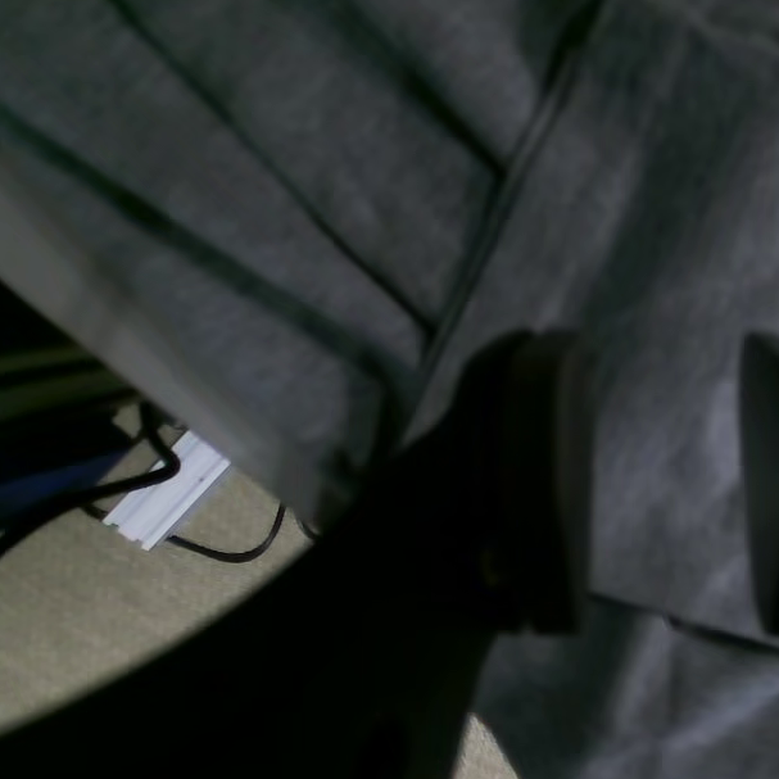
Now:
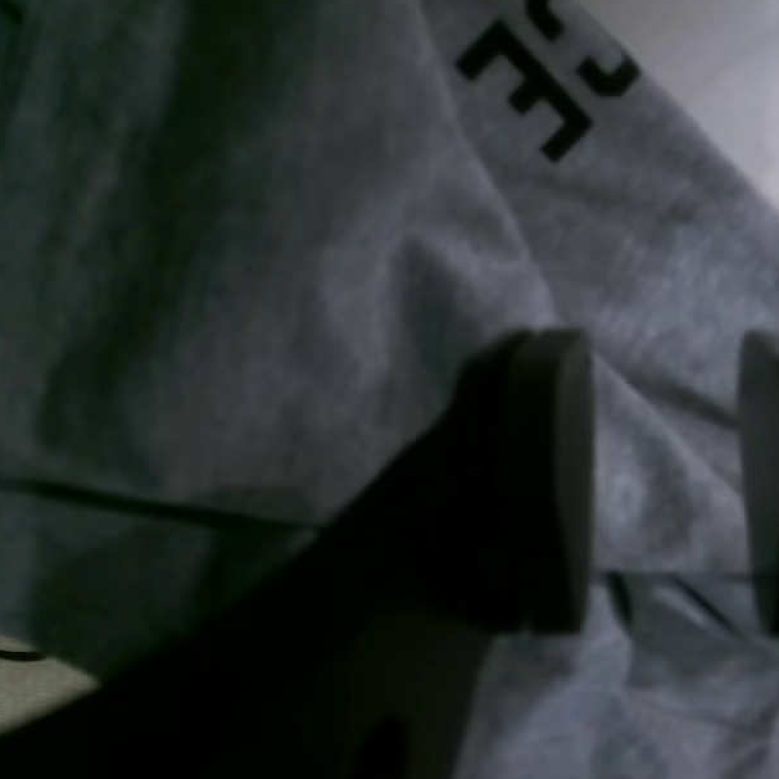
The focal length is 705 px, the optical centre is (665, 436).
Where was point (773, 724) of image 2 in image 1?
out of view
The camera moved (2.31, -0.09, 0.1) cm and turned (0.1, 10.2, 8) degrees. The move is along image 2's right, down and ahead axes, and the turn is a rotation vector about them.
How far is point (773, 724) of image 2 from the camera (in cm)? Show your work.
Match in image 1: out of view, so can't triangulate
Depth ~ 25.4 cm
